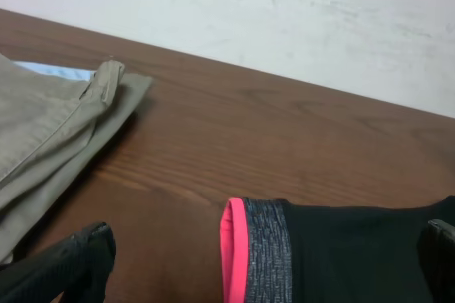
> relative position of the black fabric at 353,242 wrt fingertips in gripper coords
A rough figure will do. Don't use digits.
Three inches to the right; seven inches down; six inches forward
